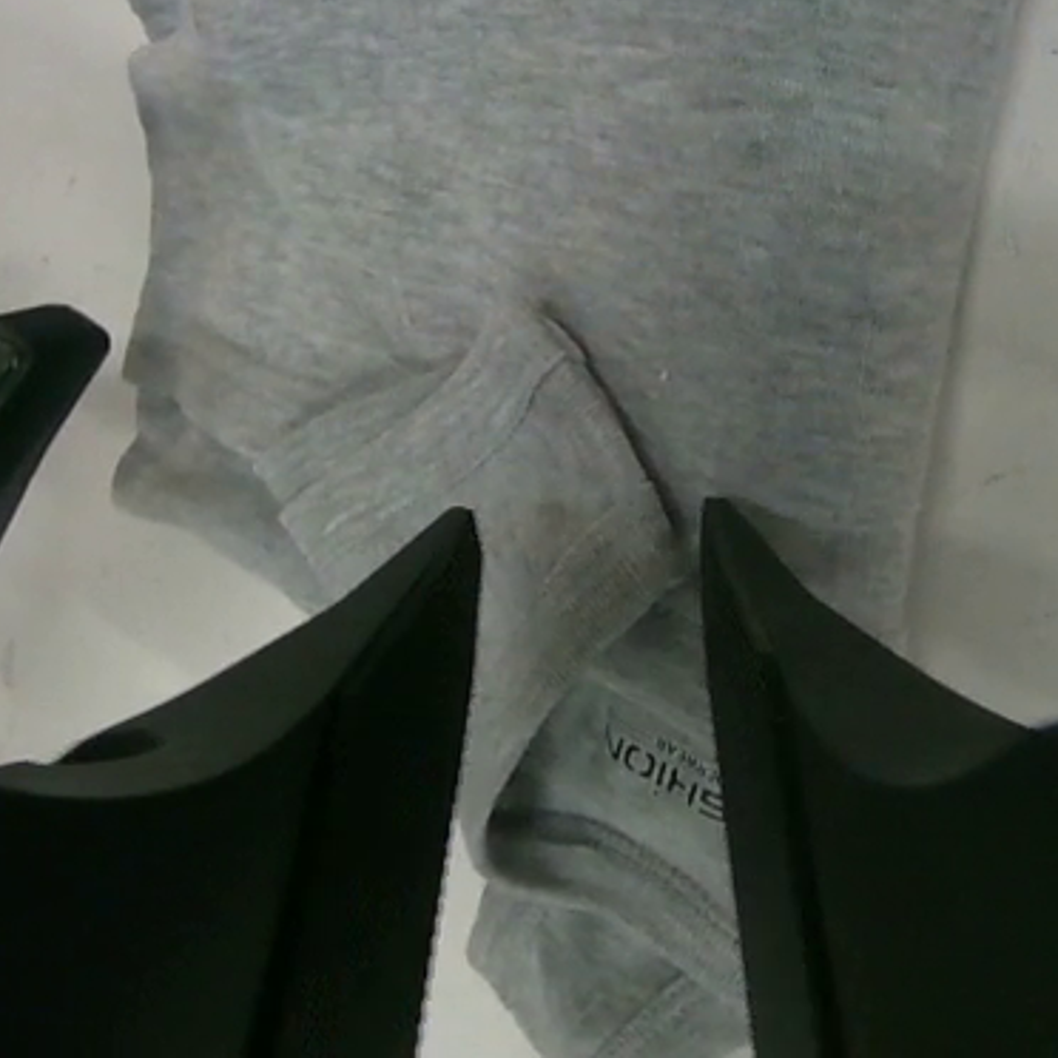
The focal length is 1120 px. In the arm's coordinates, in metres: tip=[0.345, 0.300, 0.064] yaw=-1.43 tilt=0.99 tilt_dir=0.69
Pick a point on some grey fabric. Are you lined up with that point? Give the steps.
Grey fabric: at (567, 75)
Spot straight below the gripper: (629, 519)
Gap right in the picture ≈ -0.007 m
Gap up in the picture ≈ 0.062 m
Picture right, in the arm's axes = (cos(yaw), sin(yaw)) = (cos(-1.43), sin(-1.43)) = (0.140, -0.990)
Picture up, in the arm's axes = (-sin(yaw), cos(yaw)) = (0.990, 0.140)
Move = gap right · picture right + gap up · picture up = -0.007 · (0.140, -0.990) + 0.062 · (0.990, 0.140) = (0.060, 0.016) m
Target = tip + move = (0.345, 0.300) + (0.060, 0.016) = (0.405, 0.316) m
Distance to move = √(0.060² + 0.016²) = 0.062 m
Lined up (within 0.02 m)? 0.062 ≥ 0.02, so no
